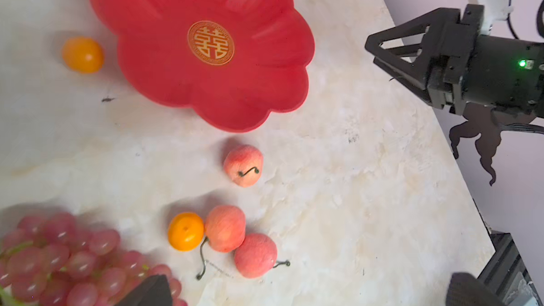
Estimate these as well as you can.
Scanned at equal distance, which of the peach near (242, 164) or the red flower-shaped fruit bowl near (215, 39) would fill more pixels of a time-of-flight sensor's image? the red flower-shaped fruit bowl
Would a computed width ratio of the red flower-shaped fruit bowl near (215, 39) over the peach below one be a mistake? yes
